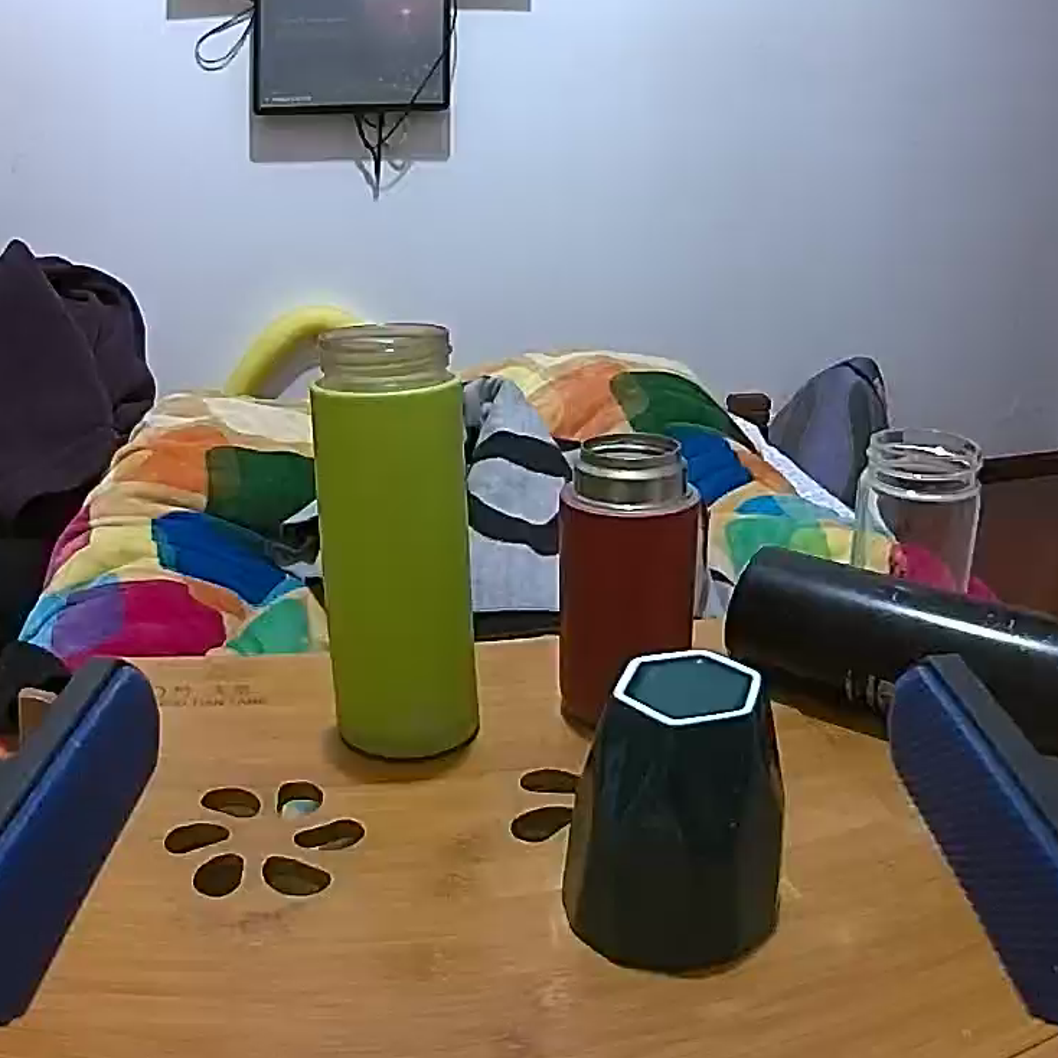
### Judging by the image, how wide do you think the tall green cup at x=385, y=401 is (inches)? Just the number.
2.4

